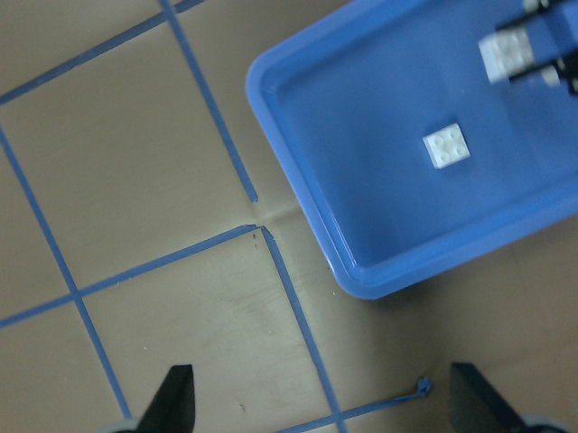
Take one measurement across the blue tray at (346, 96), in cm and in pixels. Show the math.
Physical size ≈ 25.5 cm
Edge pixels: (295, 190), (515, 82)
Apparent size = √((515 − 295)² + (190 − 82)²) = 245 px
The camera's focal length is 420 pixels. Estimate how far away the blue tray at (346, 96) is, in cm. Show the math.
Depth = focal length × physical size ÷ apparent size = 420 × 25.5 ÷ 245 = 43.7 cm
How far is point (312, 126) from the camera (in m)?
0.450
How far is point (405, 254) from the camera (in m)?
0.452
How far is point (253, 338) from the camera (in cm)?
47.7
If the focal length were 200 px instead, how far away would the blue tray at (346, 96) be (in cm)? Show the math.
Depth = focal length × physical size ÷ apparent size = 200 × 25.5 ÷ 245 = 20.8 cm
